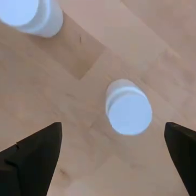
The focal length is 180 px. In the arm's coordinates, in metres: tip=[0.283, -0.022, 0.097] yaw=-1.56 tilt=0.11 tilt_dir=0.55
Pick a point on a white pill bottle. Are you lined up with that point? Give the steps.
White pill bottle: at (127, 111)
Going straight down, the gripper lands at: (110, 111)
Offset right in the image ≈ 0.014 m
Offset up in the image ≈ 0.000 m
Image right, in the arm's axes = (cos(yaw), sin(yaw)) = (cos(-1.56), sin(-1.56)) = (0.011, -1.000)
Image up, in the arm's axes = (-sin(yaw), cos(yaw)) = (1.000, 0.011)
Move = offset right · image right + offset up · image up = 0.014 · (0.011, -1.000) + 0.000 · (1.000, 0.011) = (0.000, -0.014) m
New position = tip + move = (0.283, -0.022) + (0.000, -0.014) = (0.283, -0.036) m
Distance to move = √(0.000² + (-0.014)²) = 0.014 m
Lined up (within 0.02 m)? 0.014 < 0.02, so yes
